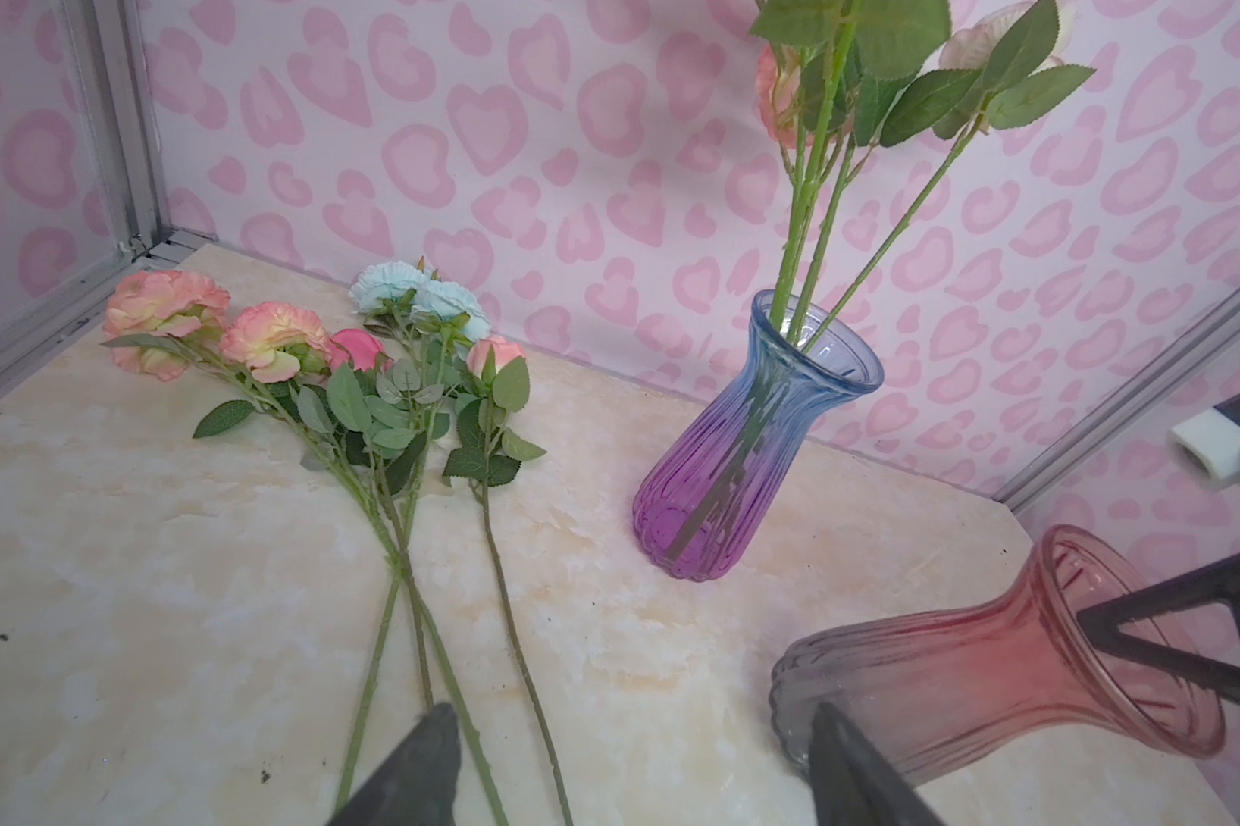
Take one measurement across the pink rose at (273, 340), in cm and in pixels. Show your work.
True size ≈ 5.8 cm
Edges: (266, 302), (282, 380)
Size in pixels = sqrt((282 - 266)^2 + (380 - 302)^2) = 80 px
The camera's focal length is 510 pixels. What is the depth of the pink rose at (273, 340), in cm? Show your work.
Depth = focal length * true size / size in pixels = 510 * 5.8 / 80 = 37.0 cm
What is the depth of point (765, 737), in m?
0.38
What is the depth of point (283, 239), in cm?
54.0
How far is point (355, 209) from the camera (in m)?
0.53
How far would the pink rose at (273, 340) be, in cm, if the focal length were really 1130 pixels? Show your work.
Depth = focal length * true size / size in pixels = 1130 * 5.8 / 80 = 81.9 cm
